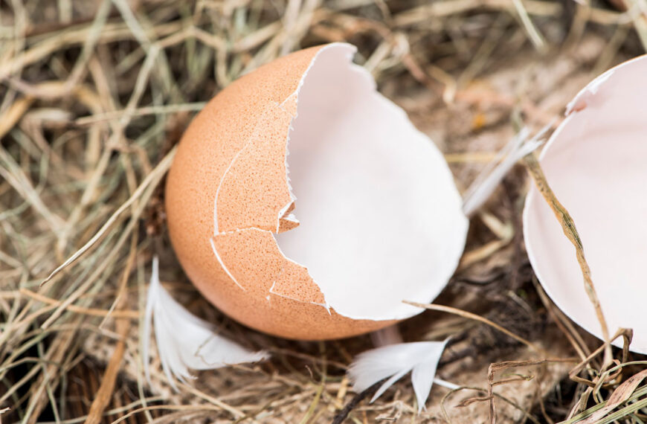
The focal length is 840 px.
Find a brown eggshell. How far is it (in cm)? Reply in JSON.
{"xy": [248, 209], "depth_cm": 11.7}
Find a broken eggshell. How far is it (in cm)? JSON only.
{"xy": [313, 201], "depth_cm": 13.8}
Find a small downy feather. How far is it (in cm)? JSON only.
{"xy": [184, 337], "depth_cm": 13.2}
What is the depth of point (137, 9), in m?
0.156
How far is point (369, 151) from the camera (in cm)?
14.2
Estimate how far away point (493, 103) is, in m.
0.155
